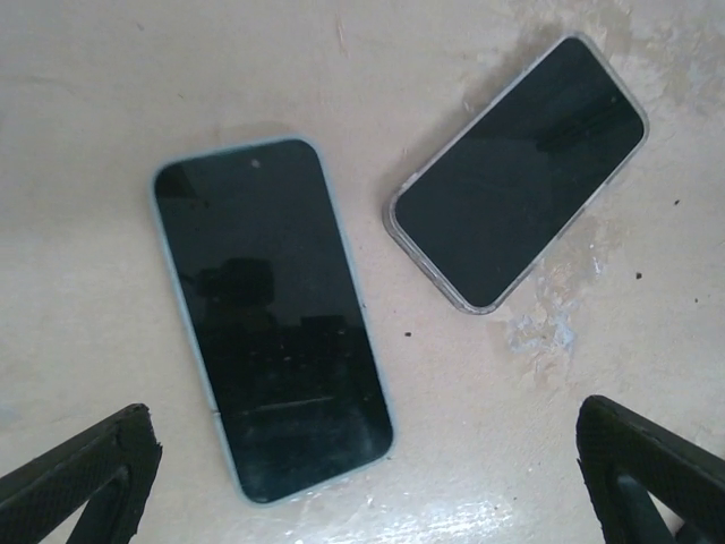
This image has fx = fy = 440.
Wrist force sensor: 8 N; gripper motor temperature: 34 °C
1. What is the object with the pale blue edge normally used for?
Making calls and using apps
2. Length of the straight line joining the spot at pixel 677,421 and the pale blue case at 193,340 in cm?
27.2 centimetres
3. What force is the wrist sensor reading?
The wrist force sensor reads 8 N.
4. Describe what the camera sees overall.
Two objects lie apart on a worn, pale surface with scuffs and a few dark specks. Both are phones with dark screens facing up, one in a light blue case and the other with a greyish edge. The tips of two black gripper fingers show at the lower left and lower right.
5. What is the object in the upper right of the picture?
A phone with a dark screen
